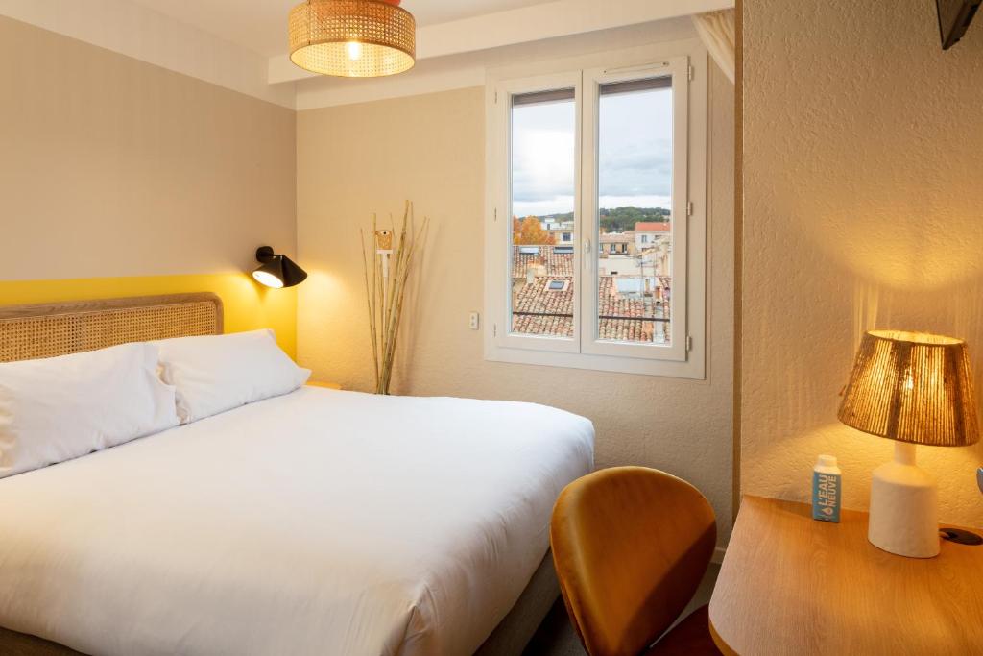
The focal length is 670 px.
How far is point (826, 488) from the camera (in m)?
1.521
